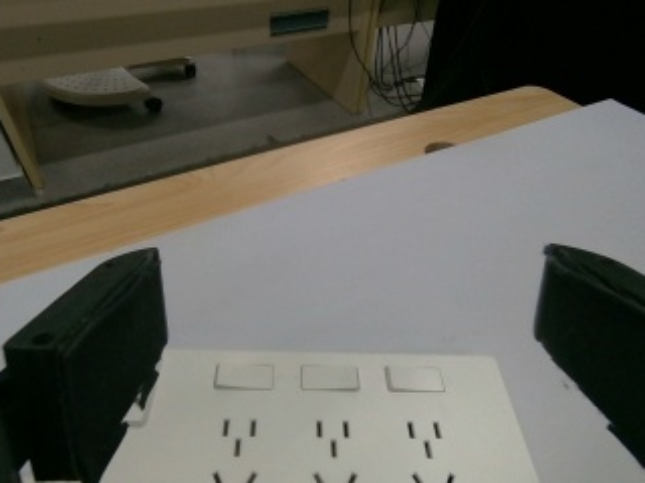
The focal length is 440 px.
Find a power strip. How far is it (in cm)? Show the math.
Location: (265, 417)
Edges: (148, 415), (512, 415)
Size in the image = 512 - 148 = 364 px
Physical size ≈ 17.9 cm
Distance = focal length · physical size / size in the image = 440 · 17.9 / 364 = 21.6 cm
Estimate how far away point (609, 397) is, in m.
0.076
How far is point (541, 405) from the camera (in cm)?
24.8
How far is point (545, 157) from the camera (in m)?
0.436
